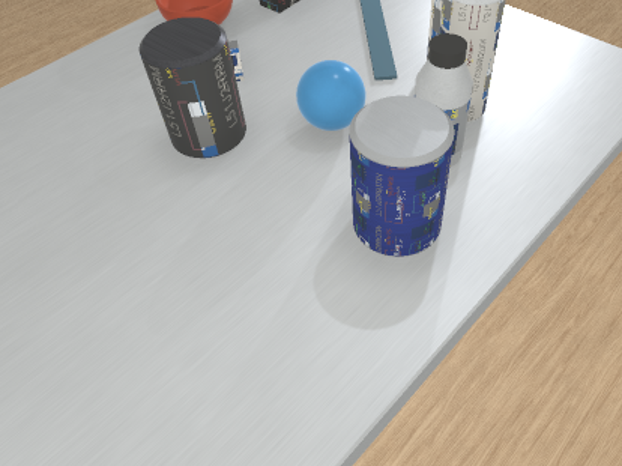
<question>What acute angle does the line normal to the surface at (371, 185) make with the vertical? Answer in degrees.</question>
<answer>90°.</answer>
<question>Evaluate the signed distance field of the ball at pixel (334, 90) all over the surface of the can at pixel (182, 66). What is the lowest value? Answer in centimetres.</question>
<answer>5.3 cm.</answer>
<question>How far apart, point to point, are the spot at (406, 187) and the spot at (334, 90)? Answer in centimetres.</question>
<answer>15.9 cm.</answer>
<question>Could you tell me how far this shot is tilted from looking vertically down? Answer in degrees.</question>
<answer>39°.</answer>
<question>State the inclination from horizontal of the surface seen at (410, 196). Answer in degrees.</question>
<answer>90°.</answer>
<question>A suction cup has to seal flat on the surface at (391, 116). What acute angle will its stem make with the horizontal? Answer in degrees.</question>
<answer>90°.</answer>
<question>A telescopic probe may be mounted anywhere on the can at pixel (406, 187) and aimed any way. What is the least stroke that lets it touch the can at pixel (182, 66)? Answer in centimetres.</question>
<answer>14.1 cm.</answer>
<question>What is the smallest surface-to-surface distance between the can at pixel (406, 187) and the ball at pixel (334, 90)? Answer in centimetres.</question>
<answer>7.4 cm.</answer>
